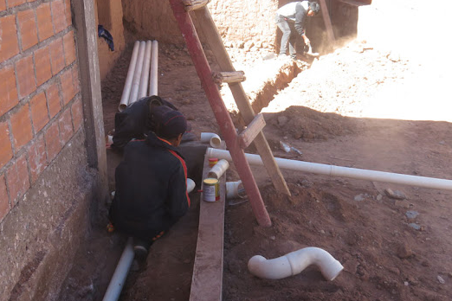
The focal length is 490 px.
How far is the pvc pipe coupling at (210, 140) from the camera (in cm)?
451.2
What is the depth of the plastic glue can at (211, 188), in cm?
357.4
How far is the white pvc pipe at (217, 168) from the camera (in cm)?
391.8
